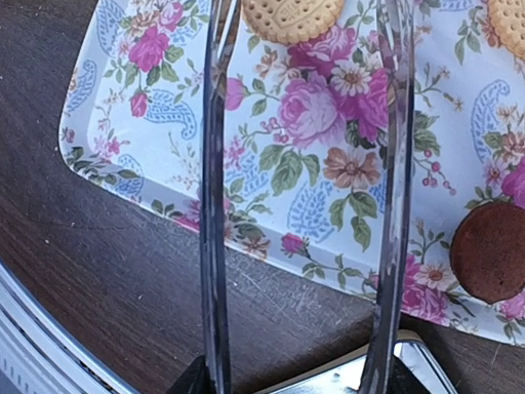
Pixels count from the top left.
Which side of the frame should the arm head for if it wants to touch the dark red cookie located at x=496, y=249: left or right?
right
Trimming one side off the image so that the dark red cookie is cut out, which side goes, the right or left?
right
